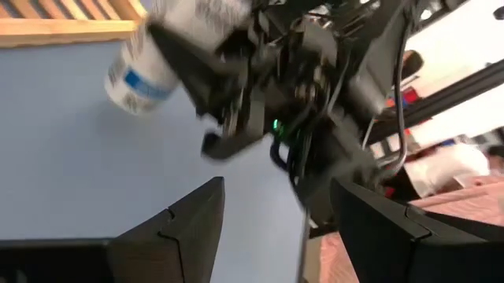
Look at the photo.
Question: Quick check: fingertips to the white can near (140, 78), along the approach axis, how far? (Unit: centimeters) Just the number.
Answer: 12.7

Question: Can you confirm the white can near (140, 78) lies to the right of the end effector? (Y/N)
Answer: N

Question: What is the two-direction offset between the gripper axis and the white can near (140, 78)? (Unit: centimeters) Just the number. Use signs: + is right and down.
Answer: (-10.8, -3.5)

